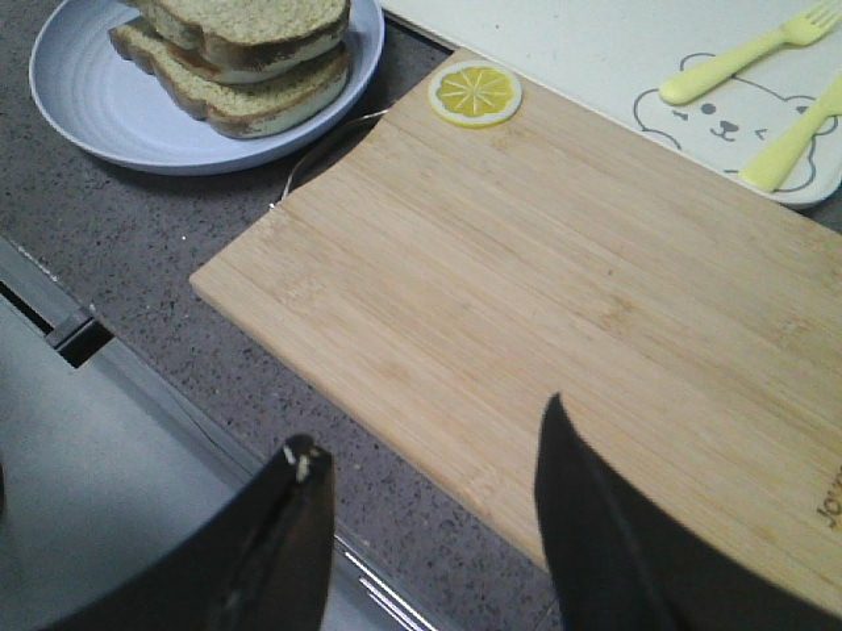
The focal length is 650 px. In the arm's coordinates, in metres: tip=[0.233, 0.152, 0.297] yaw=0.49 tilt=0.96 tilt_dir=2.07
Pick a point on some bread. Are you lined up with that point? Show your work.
Bread: pixel (255, 111)
Going straight down, the gripper lands at: (441, 624)
Gap right in the image: about -0.105 m
Gap up in the image: about 0.281 m
Image right, in the arm's axes = (cos(yaw), sin(yaw)) = (cos(0.49), sin(0.49)) = (0.882, 0.471)
Image up, in the arm's axes = (-sin(yaw), cos(yaw)) = (-0.471, 0.882)
Move = gap right * image right + gap up * image up = -0.105 * (0.882, 0.471) + 0.281 * (-0.471, 0.882) = (-0.225, 0.198) m
New position = tip + move = (0.233, 0.152) + (-0.225, 0.198) = (0.008, 0.350) m
Distance to move = sqrt((-0.225)^2 + 0.198^2) = 0.300 m
Lined up (within 0.02 m)? 0.300 >= 0.02, so no
